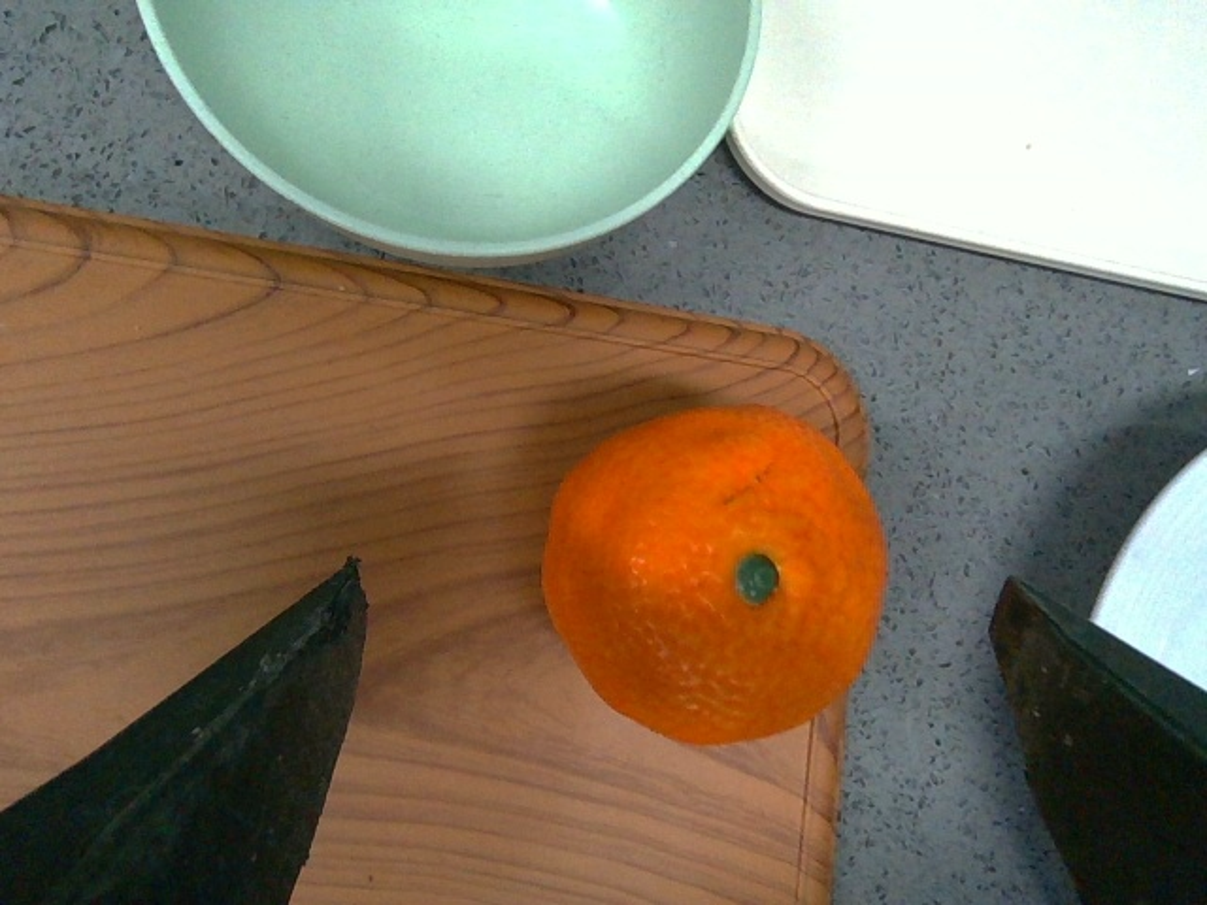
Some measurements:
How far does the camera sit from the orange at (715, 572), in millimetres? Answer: 135 mm or so.
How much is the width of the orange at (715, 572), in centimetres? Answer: Approximately 6.8 cm.
